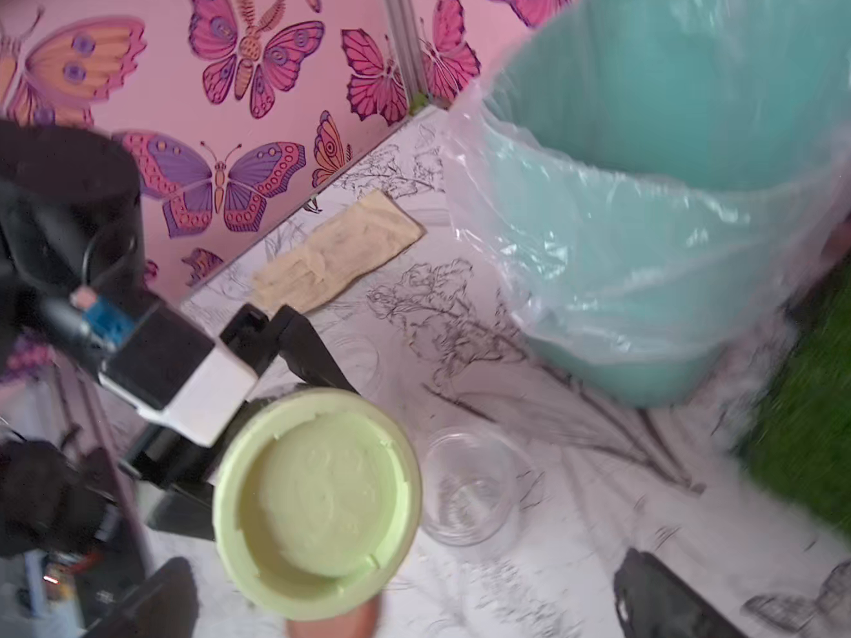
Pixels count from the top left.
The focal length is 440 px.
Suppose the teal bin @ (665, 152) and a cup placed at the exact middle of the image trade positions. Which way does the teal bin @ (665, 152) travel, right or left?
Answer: left
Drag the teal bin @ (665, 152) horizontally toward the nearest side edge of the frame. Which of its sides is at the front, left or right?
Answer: right
